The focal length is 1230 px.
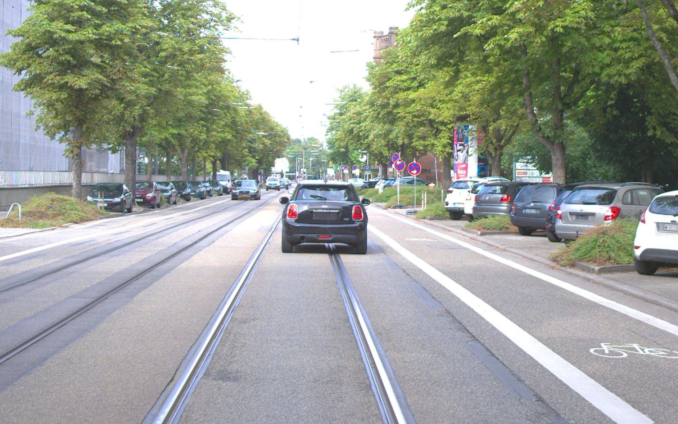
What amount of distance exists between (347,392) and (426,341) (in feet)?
10.2

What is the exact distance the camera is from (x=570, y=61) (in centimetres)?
3779

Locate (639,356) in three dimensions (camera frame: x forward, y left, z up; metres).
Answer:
(10.95, -2.67, -1.27)

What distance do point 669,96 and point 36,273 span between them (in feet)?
78.7

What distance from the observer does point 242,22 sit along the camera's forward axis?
198ft

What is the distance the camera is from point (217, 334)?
1155 cm

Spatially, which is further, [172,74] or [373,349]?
[172,74]

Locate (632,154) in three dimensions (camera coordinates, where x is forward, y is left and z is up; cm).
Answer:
(4382, -1042, 203)

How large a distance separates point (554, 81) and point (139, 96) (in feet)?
85.6

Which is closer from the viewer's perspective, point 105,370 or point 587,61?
point 105,370

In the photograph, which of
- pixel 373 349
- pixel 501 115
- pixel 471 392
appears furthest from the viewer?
pixel 501 115

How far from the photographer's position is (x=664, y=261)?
20.1 metres

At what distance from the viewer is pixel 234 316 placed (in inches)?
520

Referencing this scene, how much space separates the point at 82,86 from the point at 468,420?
133 ft

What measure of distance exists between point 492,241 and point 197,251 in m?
9.45

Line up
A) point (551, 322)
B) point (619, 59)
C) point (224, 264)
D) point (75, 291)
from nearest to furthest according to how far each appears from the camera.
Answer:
1. point (551, 322)
2. point (75, 291)
3. point (224, 264)
4. point (619, 59)

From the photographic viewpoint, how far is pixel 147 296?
1502 cm

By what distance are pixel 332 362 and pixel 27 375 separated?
245 centimetres

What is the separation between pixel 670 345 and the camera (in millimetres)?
11595

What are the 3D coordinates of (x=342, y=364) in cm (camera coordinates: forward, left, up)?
(993, -3, -121)

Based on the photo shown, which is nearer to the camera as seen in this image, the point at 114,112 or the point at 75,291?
the point at 75,291

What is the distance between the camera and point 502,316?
13539 millimetres

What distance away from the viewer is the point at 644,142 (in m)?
43.6
